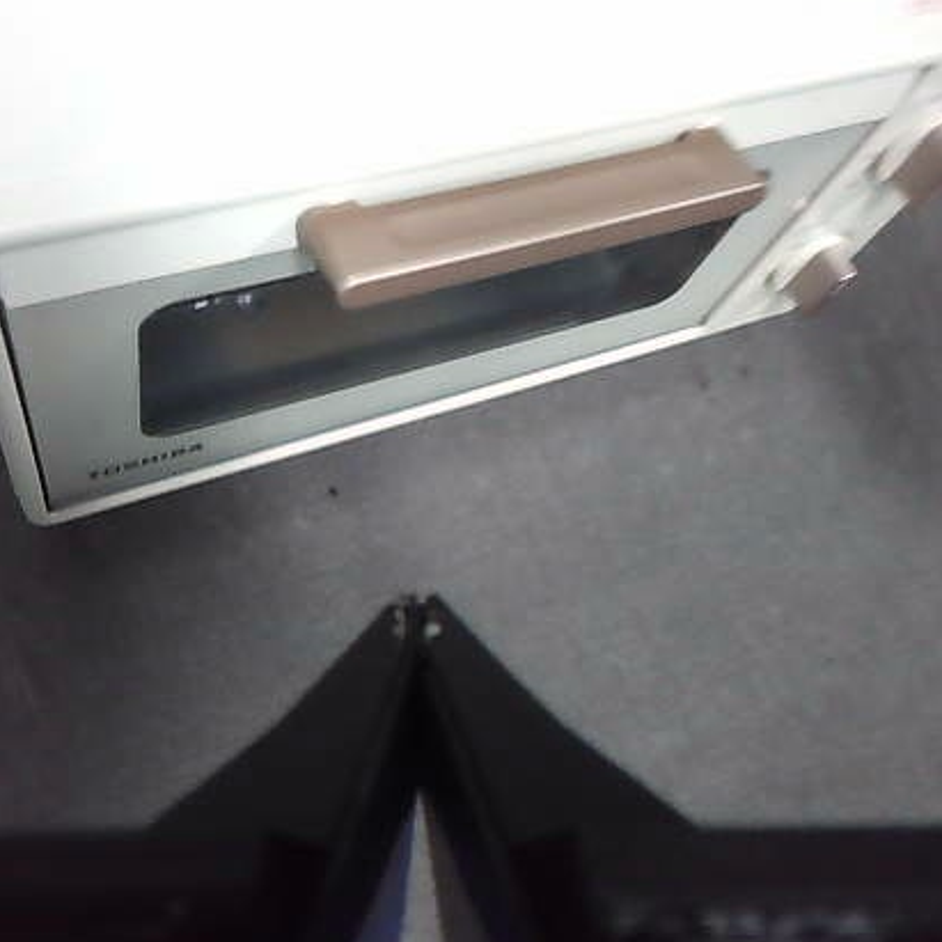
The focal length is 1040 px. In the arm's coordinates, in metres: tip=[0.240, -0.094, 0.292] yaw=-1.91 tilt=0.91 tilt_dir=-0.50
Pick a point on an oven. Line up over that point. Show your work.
Oven: at (422, 143)
Where the gripper would land: (263, 919)
Offset right in the image ~ 0.015 m
Offset up in the image ~ 0.158 m
Image right, in the arm's axes = (cos(yaw), sin(yaw)) = (cos(-1.91), sin(-1.91)) = (-0.333, -0.943)
Image up, in the arm's axes = (-sin(yaw), cos(yaw)) = (0.943, -0.333)
Move = offset right * image right + offset up * image up = 0.015 * (-0.333, -0.943) + 0.158 * (0.943, -0.333) = (0.144, -0.067) m
Target = tip + move = (0.240, -0.094) + (0.144, -0.067) = (0.384, -0.161) m
Length of the move = sqrt(0.144**2 + (-0.067)**2) = 0.159 m
Lined up before the move (within 0.02 m)? 0.159 >= 0.02, so no
